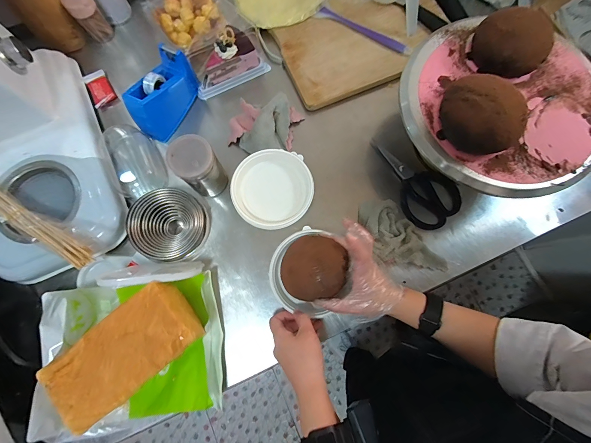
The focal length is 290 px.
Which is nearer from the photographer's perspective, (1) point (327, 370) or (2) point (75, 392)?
(2) point (75, 392)

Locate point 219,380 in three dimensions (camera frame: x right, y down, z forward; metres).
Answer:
(-0.117, 0.245, 0.442)

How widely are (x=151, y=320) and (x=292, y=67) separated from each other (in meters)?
0.503

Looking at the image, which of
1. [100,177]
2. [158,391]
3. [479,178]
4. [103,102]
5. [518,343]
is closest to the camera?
[518,343]

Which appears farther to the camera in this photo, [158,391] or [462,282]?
[462,282]

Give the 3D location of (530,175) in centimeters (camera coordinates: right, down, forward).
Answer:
(31.6, -6.2, 38.6)

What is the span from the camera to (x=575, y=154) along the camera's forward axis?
0.387 m

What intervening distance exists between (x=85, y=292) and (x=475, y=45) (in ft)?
2.309

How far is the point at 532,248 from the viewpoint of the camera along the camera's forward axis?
44.73 inches

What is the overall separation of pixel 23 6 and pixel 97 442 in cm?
72.5

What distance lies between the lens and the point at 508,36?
0.382 meters

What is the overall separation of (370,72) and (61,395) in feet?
2.308

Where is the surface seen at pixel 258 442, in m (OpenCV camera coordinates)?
(-0.140, 0.842, 1.091)

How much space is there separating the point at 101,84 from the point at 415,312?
69.4 cm

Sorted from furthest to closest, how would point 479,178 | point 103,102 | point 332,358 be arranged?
point 332,358, point 103,102, point 479,178

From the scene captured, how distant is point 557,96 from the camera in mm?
409

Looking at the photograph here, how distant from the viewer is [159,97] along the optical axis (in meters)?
0.490

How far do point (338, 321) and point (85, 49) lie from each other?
758 millimetres

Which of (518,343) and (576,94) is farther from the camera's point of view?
(576,94)

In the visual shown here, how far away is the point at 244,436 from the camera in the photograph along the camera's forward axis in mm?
1102

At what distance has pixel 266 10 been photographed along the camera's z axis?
577mm

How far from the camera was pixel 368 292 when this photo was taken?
40.7 cm

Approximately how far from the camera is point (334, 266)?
0.419m
